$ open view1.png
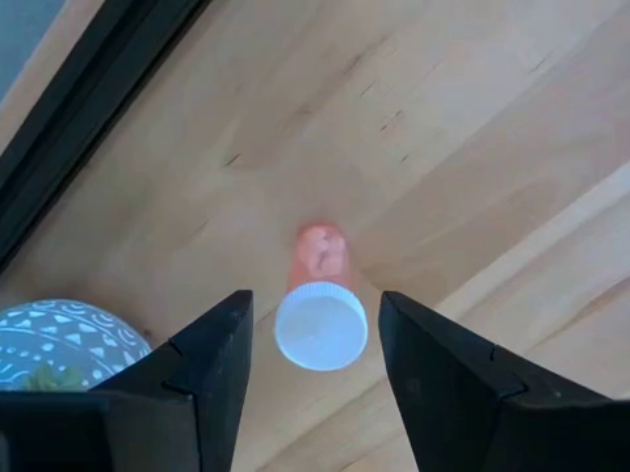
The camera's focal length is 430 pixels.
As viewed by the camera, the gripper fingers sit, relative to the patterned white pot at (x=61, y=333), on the right.
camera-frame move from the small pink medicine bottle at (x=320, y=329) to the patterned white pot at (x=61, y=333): 9.1 cm to the left, 1.0 cm down and 3.9 cm forward
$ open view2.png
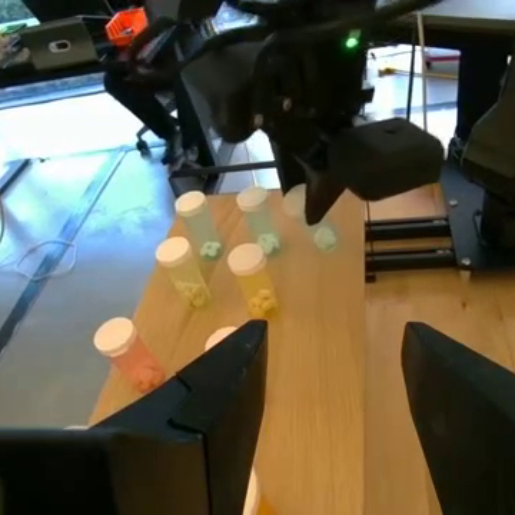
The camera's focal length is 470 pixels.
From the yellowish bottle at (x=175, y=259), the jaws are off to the right as seen in the photo.
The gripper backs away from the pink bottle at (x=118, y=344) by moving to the right.
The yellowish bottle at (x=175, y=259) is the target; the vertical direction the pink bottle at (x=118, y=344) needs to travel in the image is up.
